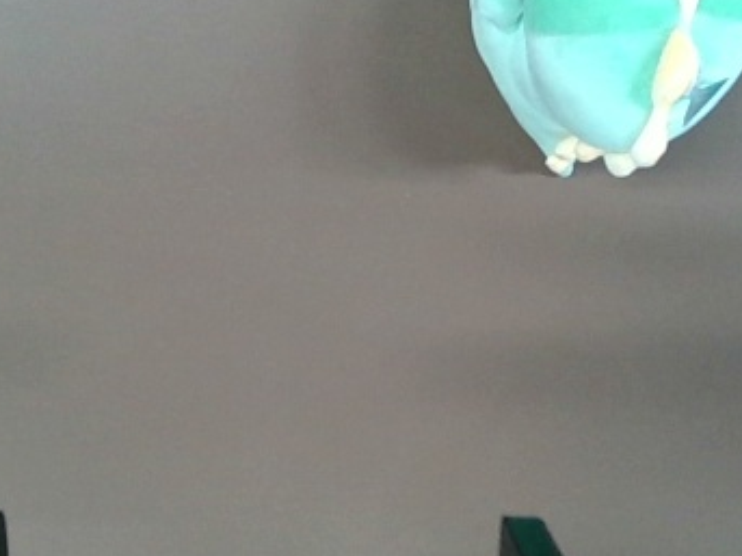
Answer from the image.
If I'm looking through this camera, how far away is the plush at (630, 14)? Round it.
0.34 metres

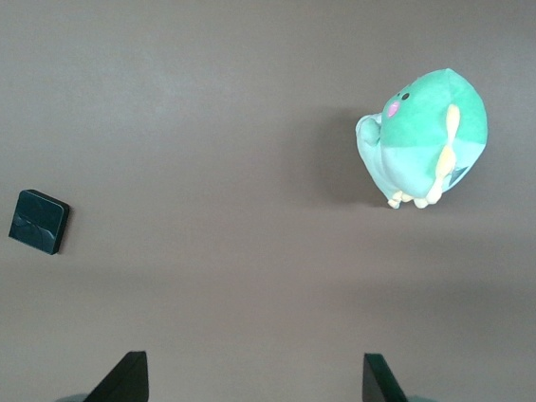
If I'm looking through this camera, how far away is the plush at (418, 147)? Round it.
0.36 metres

